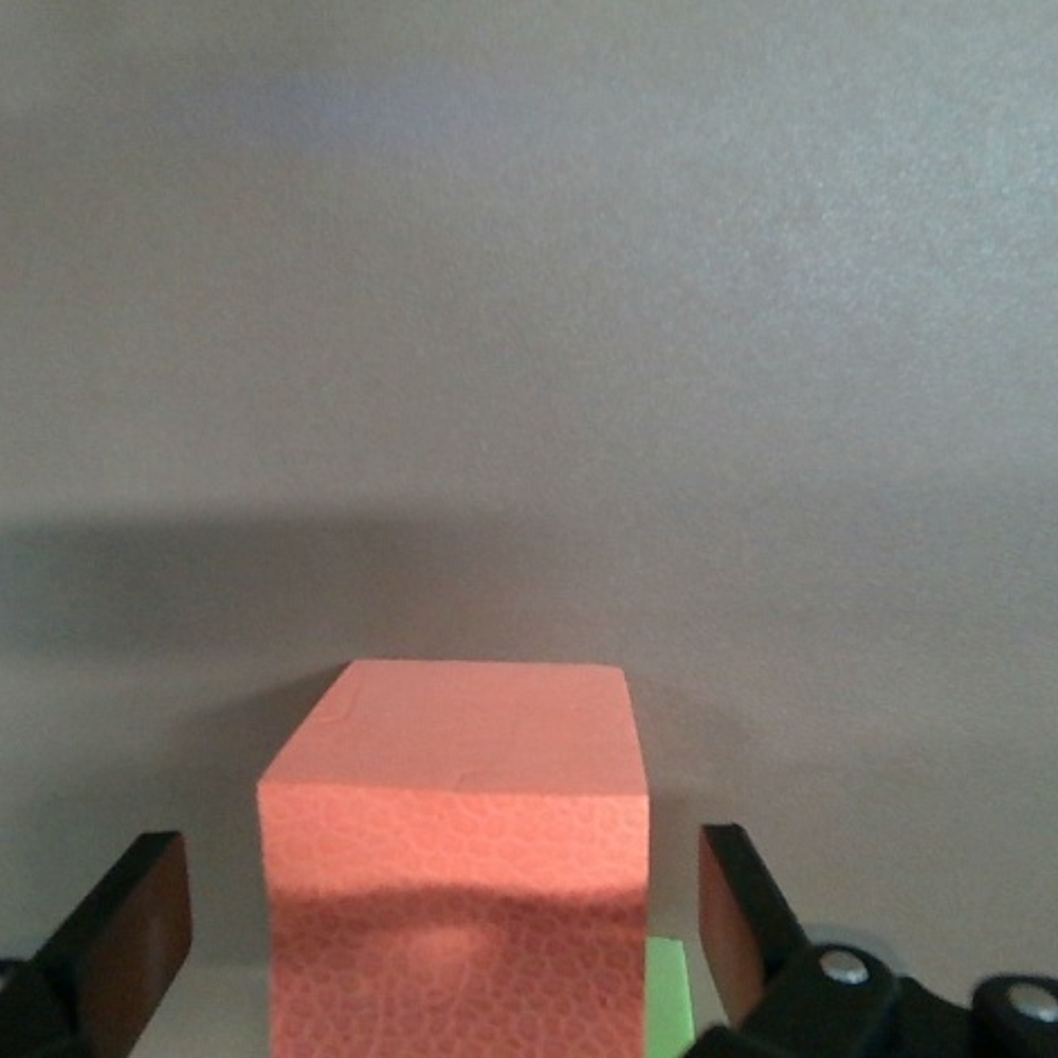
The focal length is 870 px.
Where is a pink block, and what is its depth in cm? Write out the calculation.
Position in the image: (457, 805)
Opposite edges: (263, 859), (645, 859)
Apparent size = 645 - 263 = 382 px
Physical size: about 5.7 cm
Depth = focal length * physical size / apparent size = 870 * 5.7 / 382 = 13.0 cm
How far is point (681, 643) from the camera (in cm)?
18.5
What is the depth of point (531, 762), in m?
0.14
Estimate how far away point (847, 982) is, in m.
0.10
